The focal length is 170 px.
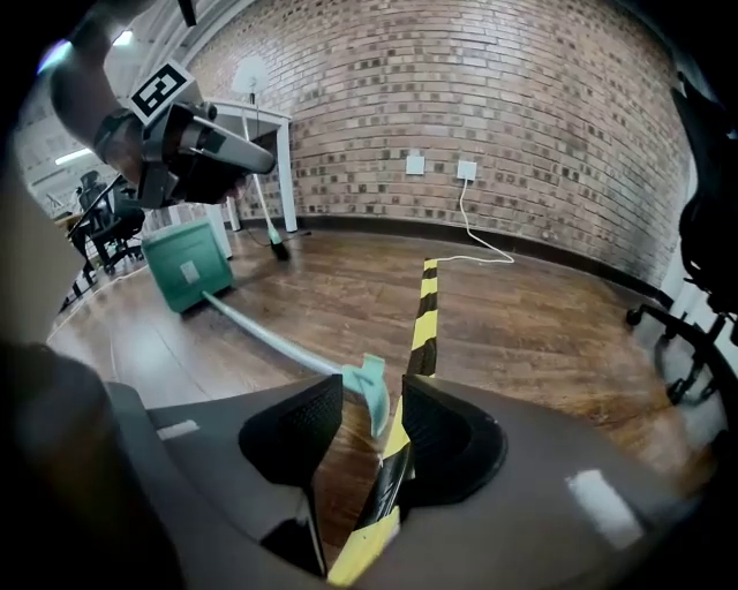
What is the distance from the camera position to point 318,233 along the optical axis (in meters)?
1.005

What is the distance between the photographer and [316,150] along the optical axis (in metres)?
0.825

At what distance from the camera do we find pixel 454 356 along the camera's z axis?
0.858ft

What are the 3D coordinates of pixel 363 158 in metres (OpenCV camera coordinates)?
(-0.043, -0.695, 0.788)

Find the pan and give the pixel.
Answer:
(186, 267)

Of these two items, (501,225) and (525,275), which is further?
(501,225)

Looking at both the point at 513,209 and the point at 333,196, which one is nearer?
the point at 513,209

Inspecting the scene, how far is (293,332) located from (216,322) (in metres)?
0.212

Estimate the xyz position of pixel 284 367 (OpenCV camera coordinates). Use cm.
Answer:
(-13.8, 12.1, 24.3)

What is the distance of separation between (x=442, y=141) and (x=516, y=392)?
97.5 cm

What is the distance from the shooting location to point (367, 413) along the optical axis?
191mm

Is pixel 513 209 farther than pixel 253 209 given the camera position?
No

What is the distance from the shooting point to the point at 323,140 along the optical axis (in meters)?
0.783

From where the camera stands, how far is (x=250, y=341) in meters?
0.281

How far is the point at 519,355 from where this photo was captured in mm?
249

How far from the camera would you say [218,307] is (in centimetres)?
35.8

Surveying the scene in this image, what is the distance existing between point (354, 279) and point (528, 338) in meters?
0.453

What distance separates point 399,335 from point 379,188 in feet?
2.708
